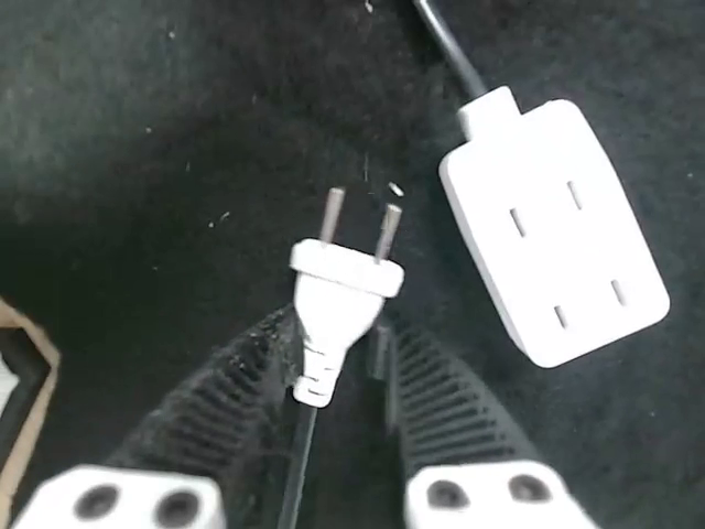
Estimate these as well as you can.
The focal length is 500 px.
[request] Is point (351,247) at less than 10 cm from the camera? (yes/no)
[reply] No.
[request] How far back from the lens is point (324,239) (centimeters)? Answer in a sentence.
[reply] The distance between the lens and point (324,239) is 11.8 cm.
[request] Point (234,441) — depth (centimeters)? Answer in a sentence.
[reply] From the lens, point (234,441) is about 8.6 cm away.
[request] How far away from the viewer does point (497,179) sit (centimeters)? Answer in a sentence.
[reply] Point (497,179) has a depth from the camera of 10.0 cm.
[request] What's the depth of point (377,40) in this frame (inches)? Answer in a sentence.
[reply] From the lens, point (377,40) is about 4.4 in away.
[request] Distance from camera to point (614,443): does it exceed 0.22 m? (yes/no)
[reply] No.
